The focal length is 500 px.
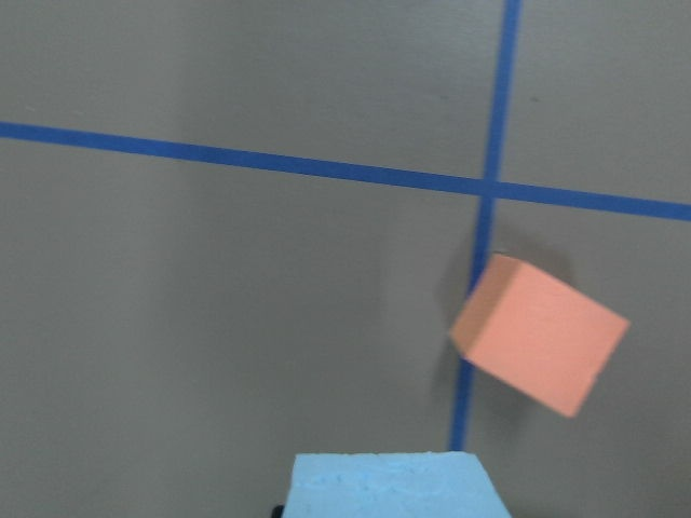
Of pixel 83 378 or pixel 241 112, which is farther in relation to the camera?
pixel 83 378

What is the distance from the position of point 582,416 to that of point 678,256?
116 millimetres

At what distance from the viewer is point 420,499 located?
0.418 ft

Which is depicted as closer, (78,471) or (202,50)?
(202,50)

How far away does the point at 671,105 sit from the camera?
0.299 meters

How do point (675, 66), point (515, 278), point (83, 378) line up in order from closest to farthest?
point (515, 278)
point (675, 66)
point (83, 378)

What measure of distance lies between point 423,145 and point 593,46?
0.116m

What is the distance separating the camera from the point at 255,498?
1.099 feet

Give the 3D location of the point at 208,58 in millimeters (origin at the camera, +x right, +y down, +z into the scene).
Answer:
(-86, -124, 312)

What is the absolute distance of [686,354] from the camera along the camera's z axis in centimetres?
31.0

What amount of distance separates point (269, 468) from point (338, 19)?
0.292 m

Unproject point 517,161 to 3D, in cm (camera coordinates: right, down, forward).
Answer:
(10.6, -5.9, 30.7)

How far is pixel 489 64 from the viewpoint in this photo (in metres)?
0.302

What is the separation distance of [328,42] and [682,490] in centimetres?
36.2

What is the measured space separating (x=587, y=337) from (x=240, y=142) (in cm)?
23.0

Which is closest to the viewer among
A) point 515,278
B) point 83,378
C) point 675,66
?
point 515,278

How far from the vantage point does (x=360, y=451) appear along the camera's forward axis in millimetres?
328

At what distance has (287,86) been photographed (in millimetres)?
310

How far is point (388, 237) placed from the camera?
0.315 m

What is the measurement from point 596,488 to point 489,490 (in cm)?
24.1

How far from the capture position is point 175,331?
328mm

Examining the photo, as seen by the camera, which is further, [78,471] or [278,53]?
[78,471]

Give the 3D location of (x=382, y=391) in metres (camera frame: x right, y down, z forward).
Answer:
(0.024, 0.087, 0.323)
